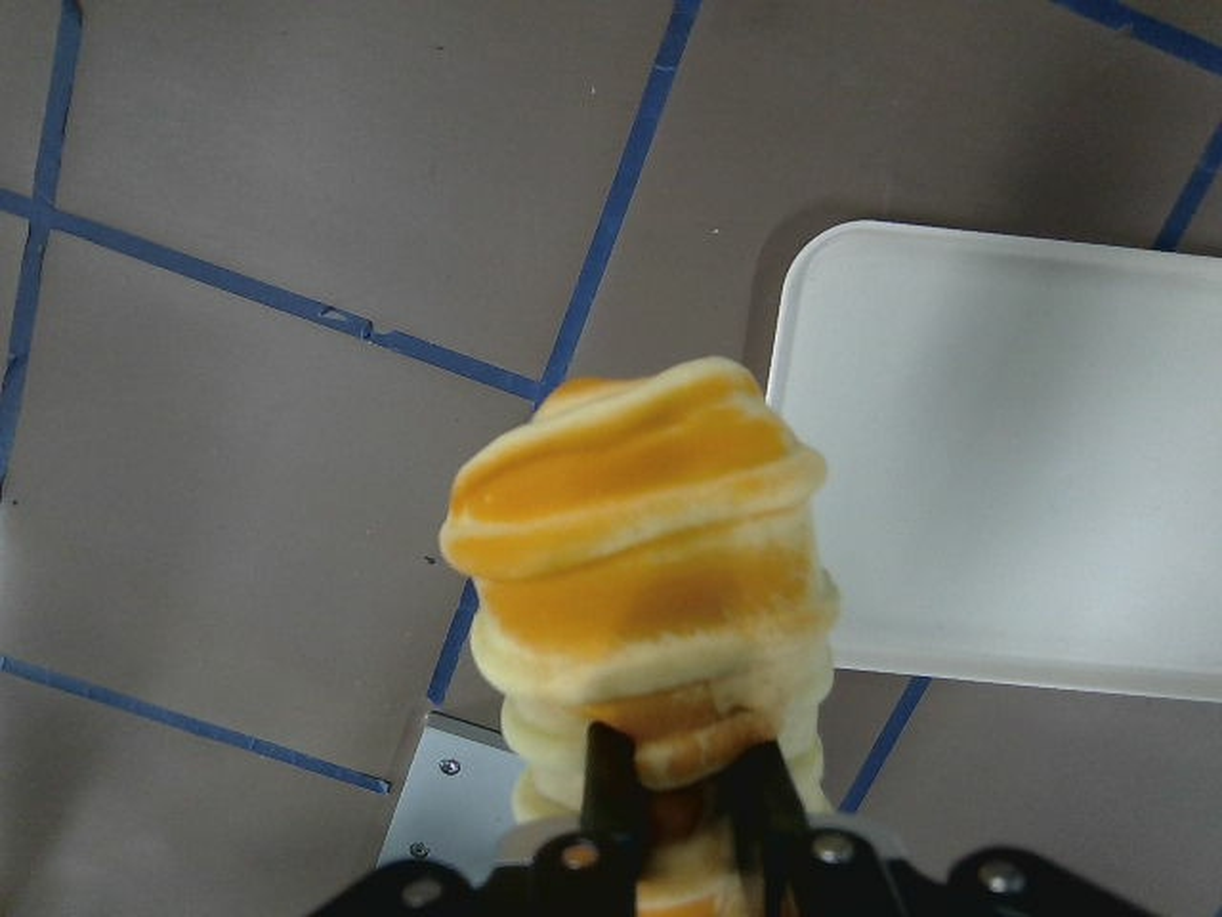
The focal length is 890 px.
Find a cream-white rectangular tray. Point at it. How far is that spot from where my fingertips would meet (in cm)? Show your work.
Where the fingertips would meet: pixel (680, 778), depth ≈ 16.0 cm
Cream-white rectangular tray: pixel (1007, 400), depth ≈ 41.6 cm
Forward = object depth - fingertip depth = 41.6 - 16.0 = 25.6 cm
Right of the fingertips ≈ 17.2 cm
Down from the fingertips ≈ -8.5 cm
Straight-line distance = √(forward² + right² + down²) = √(25.6² + 17.2² + (-8.5)²) = 32.0 cm
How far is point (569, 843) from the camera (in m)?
0.114
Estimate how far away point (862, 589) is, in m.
0.447
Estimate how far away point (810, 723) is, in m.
0.159
